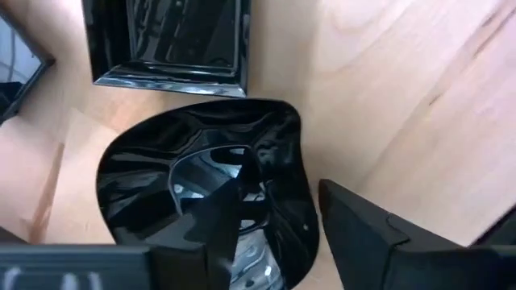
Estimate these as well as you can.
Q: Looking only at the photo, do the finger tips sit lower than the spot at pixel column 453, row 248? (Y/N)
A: N
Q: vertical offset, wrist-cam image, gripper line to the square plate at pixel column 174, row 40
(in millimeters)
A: 60 millimetres up
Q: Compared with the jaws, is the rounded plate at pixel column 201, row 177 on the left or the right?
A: left
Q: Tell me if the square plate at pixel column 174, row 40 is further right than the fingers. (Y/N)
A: N
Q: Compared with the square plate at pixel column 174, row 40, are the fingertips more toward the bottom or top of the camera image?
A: bottom
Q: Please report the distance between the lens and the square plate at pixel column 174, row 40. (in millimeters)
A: 103 millimetres
